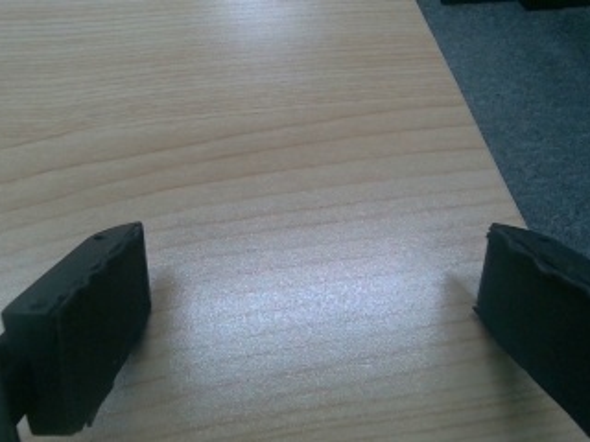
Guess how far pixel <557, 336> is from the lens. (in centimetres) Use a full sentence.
From the lens, pixel <557, 336> is about 7.2 cm away.
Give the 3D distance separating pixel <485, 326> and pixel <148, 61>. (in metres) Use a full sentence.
The distance separating pixel <485, 326> and pixel <148, 61> is roughly 0.153 m.
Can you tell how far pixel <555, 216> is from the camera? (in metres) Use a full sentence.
Along the camera's viewing axis, pixel <555, 216> is 0.938 m out.
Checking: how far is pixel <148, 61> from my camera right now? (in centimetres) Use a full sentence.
The estimated depth of pixel <148, 61> from the camera is 15.9 cm.
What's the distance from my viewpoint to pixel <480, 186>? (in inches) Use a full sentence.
Pixel <480, 186> lies at roughly 5.3 in from the camera.
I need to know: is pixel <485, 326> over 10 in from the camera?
No.
